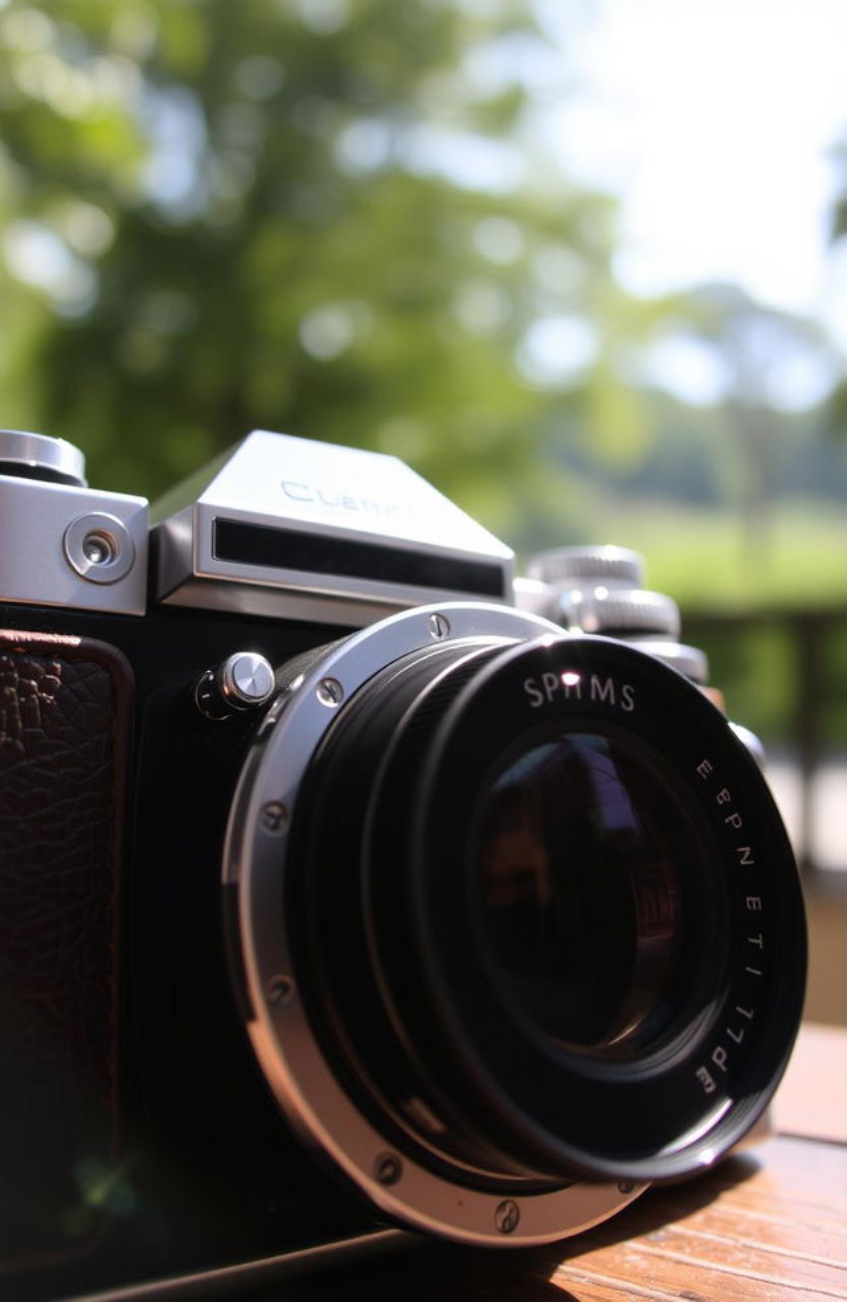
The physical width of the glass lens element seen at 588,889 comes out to 3.2 centimetres.
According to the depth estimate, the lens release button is 18.1 centimetres from the camera.
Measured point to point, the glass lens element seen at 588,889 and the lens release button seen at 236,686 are 4.1 centimetres apart.
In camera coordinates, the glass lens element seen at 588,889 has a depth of 17.8 centimetres.
